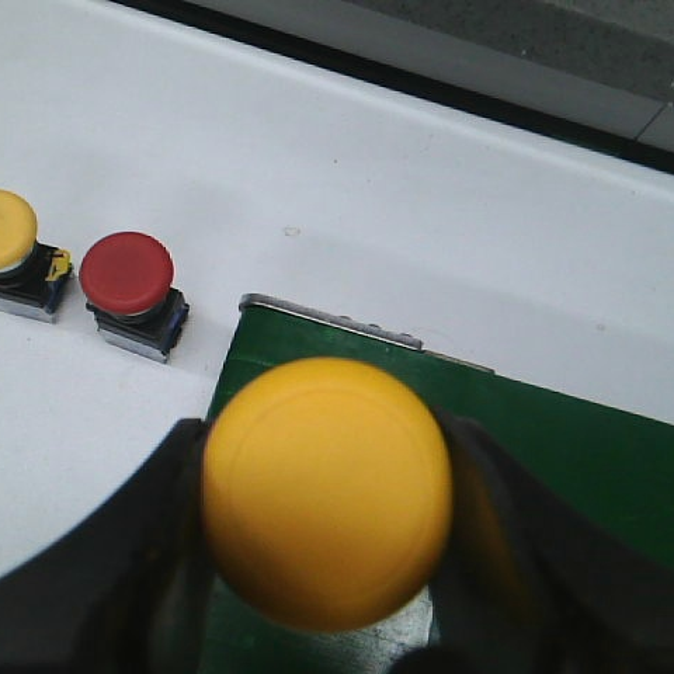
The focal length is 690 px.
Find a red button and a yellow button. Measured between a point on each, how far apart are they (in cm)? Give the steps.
Red button: at (127, 273), depth: about 28.9 cm
Yellow button: at (329, 490), depth: about 10.3 cm
Gap in the image plane: about 9.2 cm
Depth gap = 28.9 - 10.3 = 18.6 cm
Distance = sqrt(gap in the image plane^2 + depth gap^2) = sqrt(9.2^2 + 18.6^2) = 20.8 cm
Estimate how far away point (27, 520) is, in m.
0.320
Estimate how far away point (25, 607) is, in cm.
6.6
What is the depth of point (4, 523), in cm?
31.8
